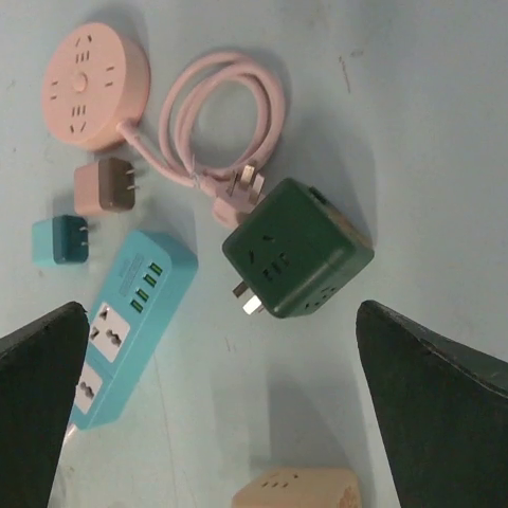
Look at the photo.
If the gripper ignored the item closer to the image's top edge, which of the beige cube socket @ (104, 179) or the teal adapter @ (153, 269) would it pick?
=> the teal adapter
Suppose the frame were flipped horizontally; would the beige cube plug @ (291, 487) then be rightward of the beige cube socket?
=> no
If the gripper were lined up over the beige cube socket but meant to reach the beige cube plug, which way should it shift in the image, right or left?
=> right
If the left side of the image is trimmed away right up to the gripper, is the teal adapter removed?
=> yes
